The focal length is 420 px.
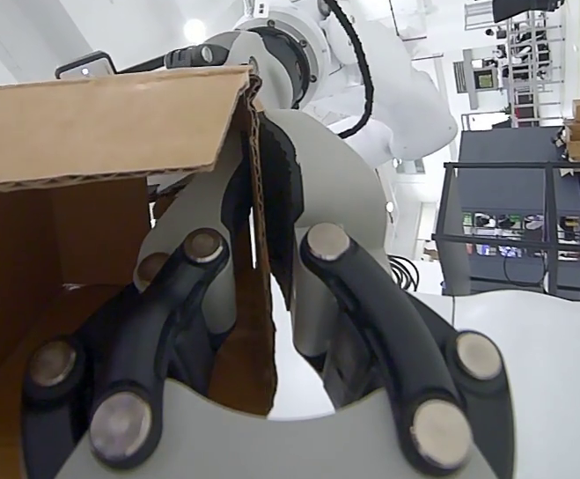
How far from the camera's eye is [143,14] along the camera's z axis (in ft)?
14.82

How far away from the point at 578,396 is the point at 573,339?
0.05m

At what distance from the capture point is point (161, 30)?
474.2 centimetres

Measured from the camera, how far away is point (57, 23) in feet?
13.27

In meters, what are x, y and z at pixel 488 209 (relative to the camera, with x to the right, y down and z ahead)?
(2.198, -0.304, 4.766)

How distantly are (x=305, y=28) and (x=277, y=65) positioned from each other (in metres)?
0.06

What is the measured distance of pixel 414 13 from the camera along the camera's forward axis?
23.002ft

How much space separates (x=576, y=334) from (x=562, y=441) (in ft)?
0.29

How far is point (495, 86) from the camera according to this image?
6.44 metres

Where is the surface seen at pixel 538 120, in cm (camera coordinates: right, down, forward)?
(363.3, -167.5, 592.4)

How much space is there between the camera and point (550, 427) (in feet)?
1.07

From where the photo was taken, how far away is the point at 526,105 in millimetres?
6104

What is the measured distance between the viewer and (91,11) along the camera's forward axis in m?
4.08

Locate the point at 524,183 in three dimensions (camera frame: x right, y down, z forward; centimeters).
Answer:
(250.2, -55.8, 449.2)

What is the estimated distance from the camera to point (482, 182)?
15.259ft
